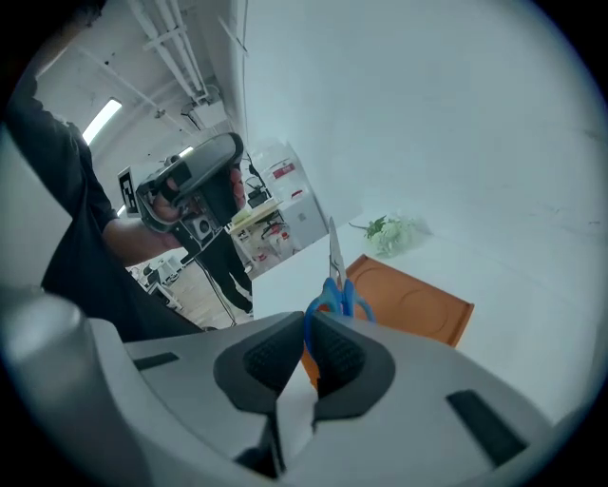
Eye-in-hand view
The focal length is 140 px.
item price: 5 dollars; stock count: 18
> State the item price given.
5 dollars
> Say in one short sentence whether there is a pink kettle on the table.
No, there is no pink kettle on the table.
> Distance between the spot at (x=217, y=198) and the box at (x=414, y=305) please
About 33.8 centimeters
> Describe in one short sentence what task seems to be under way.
A gripper seems to be handling a pair of scissors near a tray on a white table.
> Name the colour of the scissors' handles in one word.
Blue
